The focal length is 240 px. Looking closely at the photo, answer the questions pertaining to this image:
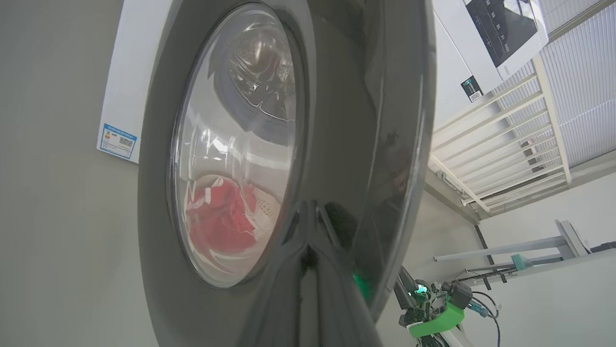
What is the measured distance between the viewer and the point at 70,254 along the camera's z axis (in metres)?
0.47

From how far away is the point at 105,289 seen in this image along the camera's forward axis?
19.35 inches

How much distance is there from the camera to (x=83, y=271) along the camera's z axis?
0.47m

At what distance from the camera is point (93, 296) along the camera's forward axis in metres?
0.47

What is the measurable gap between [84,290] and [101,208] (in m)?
0.19

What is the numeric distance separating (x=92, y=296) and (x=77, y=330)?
2.65 inches

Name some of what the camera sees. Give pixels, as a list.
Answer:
- washing machine door (336,144)

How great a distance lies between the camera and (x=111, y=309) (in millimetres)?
484

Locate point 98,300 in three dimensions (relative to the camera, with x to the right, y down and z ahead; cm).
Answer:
(-45.3, 24.9, 47.5)

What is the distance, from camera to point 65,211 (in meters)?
0.50

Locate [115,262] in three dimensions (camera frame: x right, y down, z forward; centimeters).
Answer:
(-45.6, 18.4, 52.8)

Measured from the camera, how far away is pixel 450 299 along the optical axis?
46.4cm

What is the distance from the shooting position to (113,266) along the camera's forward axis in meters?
0.52
